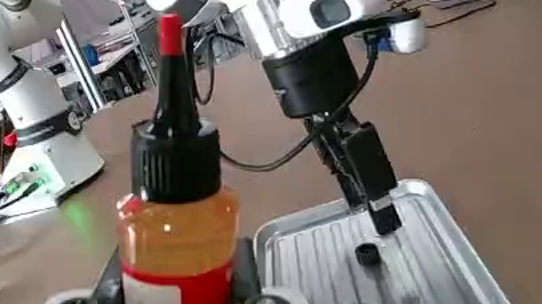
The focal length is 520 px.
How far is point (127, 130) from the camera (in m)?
1.29
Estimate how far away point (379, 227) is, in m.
0.49
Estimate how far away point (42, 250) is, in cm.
79.7
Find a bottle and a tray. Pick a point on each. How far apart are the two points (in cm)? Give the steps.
Bottle: pixel (178, 226), depth ≈ 11.5 cm
Tray: pixel (433, 283), depth ≈ 42.3 cm
Gap across the image ≈ 23.1 cm
Depth gap = 42.3 - 11.5 = 30.8 cm
Straight-line distance = sqrt(gap across the image^2 + depth gap^2) = sqrt(23.1^2 + 30.8^2) = 38.5 cm
